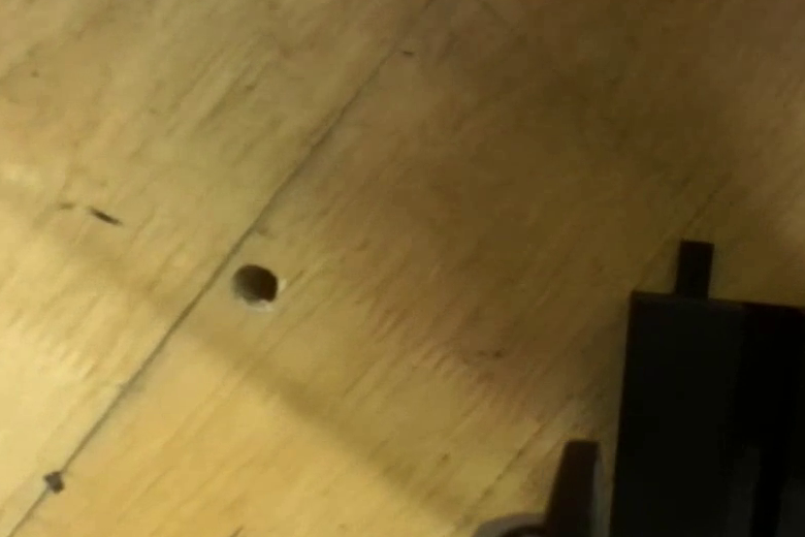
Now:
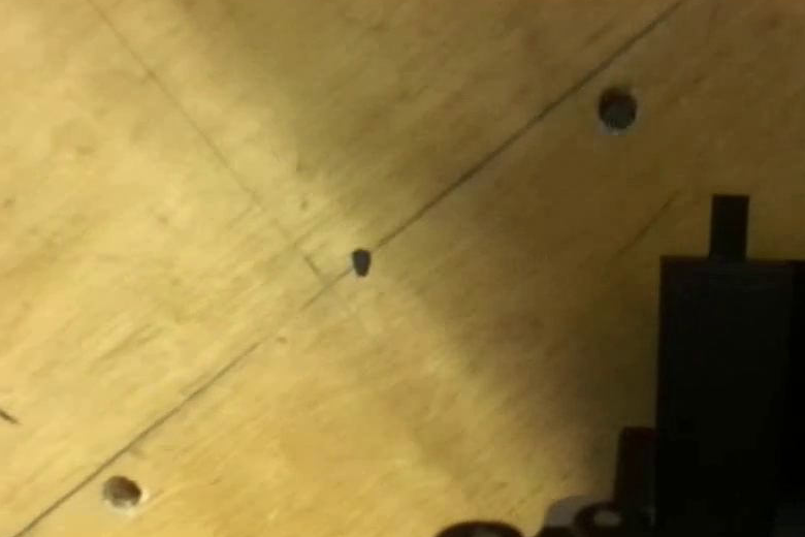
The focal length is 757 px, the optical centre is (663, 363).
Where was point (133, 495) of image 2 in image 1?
[267, 289]
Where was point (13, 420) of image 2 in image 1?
[115, 221]
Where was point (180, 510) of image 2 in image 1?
[326, 291]
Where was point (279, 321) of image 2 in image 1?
[399, 29]
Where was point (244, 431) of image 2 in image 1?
[382, 176]
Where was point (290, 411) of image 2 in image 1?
[430, 140]
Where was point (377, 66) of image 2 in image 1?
out of view
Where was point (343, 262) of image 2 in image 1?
out of view
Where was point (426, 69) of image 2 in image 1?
out of view
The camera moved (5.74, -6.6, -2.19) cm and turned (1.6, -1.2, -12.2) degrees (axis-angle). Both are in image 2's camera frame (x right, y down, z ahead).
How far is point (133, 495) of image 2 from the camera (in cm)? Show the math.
In image 1: (267, 289)
Lens distortion: small
Corrected for the turn = (267, 289) rotated by (-1.6, 1.2, 12.2) degrees = (310, 232)
Shift in y = 232 - 495 = -263 px
Pixels from centre = 232 - 363 = -131 px
Depth = (focal length * move down - pixels from centre * move ahead) / shift = (757 * (-6.6) - (-131) * (-2.19)) / (-263) = (-4996.2 - 286.89) / (-263) = -5283.09 / (-263) = 20.1 cm
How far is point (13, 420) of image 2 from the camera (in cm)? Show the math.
In image 1: (115, 221)
Lens distortion: small
Corrected for the turn = (115, 221) rotated by (-1.6, 1.2, 12.2) degrees = (181, 136)
Shift in y = 136 - 420 = -284 px
Pixels from centre = 136 - 363 = -227 px
Depth = (focal length * move down - pixels from centre * move ahead) / shift = (757 * (-6.6) - (-227) * (-2.19)) / (-284) = (-4996.2 - 497.13) / (-284) = -5493.33 / (-284) = 19.3 cm
